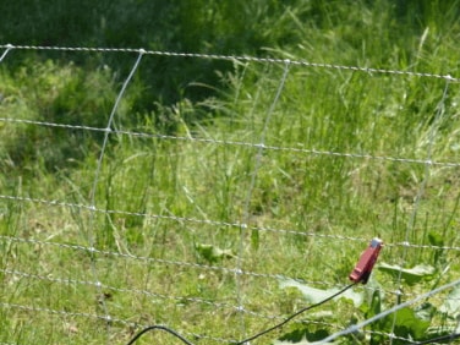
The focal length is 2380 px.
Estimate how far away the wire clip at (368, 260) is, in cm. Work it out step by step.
Edges: (380, 239), (355, 283)
Real size ≈ 15.0 cm
Size in pixels = √((380 − 355)² + (283 − 239)²) = 51 px
Distance = focal length × real size / size in pixels = 2380 × 15.0 / 51 = 700.0 cm
